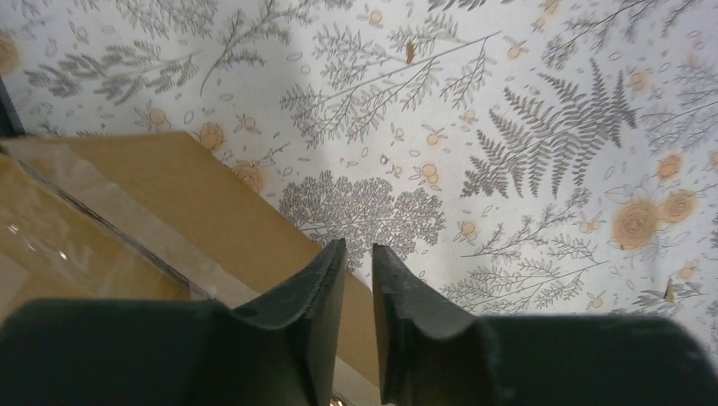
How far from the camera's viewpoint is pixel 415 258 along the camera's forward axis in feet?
0.99

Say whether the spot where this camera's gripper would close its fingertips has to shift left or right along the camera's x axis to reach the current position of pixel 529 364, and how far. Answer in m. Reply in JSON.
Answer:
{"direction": "right", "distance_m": 0.017}

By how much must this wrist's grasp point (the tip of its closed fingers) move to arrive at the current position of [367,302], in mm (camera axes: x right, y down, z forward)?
(7, 54, 127)

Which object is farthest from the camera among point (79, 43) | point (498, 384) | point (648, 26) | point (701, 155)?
point (701, 155)

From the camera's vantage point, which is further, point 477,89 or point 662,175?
point 662,175

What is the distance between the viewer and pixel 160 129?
10.15 inches

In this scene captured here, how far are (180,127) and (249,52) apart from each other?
7.3cm

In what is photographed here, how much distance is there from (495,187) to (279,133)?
0.18 meters

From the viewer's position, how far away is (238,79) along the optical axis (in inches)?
10.08

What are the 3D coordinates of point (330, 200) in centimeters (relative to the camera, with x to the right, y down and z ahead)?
(-2.3, -0.5, 28.3)

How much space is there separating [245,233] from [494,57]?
0.722ft

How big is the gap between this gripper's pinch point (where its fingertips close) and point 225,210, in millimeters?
104

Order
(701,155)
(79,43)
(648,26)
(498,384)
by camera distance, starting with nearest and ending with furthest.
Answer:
(498,384)
(79,43)
(648,26)
(701,155)

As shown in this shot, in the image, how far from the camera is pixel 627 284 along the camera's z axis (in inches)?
13.05

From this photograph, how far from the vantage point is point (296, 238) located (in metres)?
0.27

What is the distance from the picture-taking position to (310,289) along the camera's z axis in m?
0.09

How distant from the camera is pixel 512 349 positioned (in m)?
0.03

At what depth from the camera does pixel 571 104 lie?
0.942 feet

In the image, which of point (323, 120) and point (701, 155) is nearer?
point (323, 120)

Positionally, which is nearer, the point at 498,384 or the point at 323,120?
the point at 498,384

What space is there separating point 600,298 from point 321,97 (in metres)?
0.31

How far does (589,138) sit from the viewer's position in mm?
295

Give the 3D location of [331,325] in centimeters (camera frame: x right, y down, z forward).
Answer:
(-0.9, 3.6, 11.1)

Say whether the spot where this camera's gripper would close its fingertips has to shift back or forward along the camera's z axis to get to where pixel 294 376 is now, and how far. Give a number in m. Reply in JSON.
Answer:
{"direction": "back", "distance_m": 0.096}

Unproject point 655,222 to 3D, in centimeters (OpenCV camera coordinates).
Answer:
(26.2, 1.4, 32.0)

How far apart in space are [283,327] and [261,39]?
0.24 meters

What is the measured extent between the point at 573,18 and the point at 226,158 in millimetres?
281
